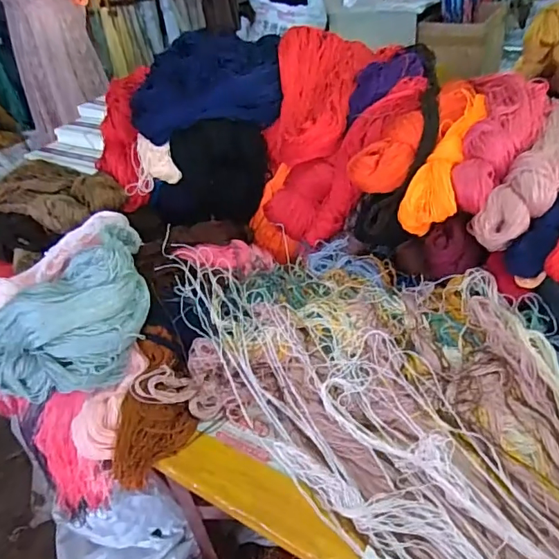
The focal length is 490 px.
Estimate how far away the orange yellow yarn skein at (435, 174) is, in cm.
67.7
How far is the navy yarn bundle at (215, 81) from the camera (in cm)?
87.9
